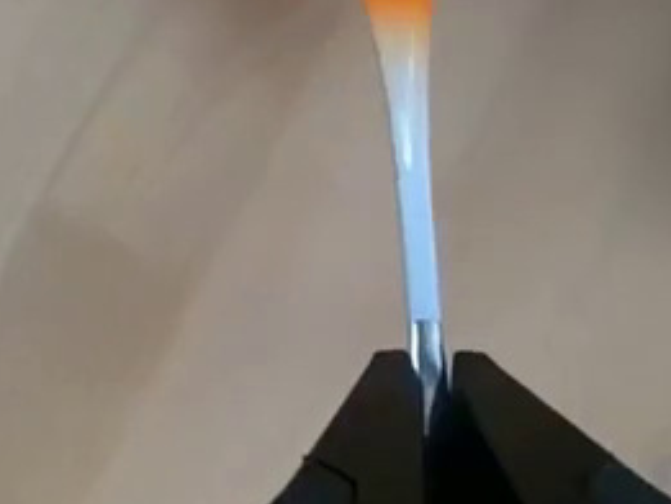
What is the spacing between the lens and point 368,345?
23.1 cm

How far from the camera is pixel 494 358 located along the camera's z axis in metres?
0.24

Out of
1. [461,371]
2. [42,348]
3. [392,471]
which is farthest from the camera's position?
[42,348]

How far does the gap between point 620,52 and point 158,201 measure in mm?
138

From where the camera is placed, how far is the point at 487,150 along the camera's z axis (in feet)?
0.77

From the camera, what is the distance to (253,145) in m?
0.23

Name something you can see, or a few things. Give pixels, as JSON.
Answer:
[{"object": "orange handle", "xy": [402, 42]}]

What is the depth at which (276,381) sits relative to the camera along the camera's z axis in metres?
0.23

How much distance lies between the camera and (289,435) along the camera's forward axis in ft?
0.75

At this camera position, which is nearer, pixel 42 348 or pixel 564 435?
pixel 564 435

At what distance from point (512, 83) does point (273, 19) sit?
69 mm

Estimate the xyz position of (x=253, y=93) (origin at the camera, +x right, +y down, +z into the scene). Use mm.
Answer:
(-22, -42, 226)

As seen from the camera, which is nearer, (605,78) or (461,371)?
(461,371)

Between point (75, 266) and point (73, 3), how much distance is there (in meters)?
0.07

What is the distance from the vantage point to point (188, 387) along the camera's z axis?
0.22 metres

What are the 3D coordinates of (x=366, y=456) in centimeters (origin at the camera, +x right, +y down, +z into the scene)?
(0.3, 1.9, 7.6)

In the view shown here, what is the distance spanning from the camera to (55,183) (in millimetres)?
219

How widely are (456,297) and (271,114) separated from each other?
0.07 m
